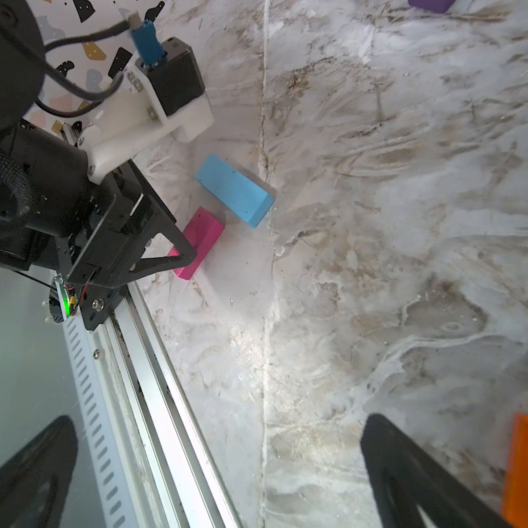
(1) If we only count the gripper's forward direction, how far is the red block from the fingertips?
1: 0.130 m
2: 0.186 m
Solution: 2
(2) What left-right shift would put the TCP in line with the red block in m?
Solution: 0.019 m left
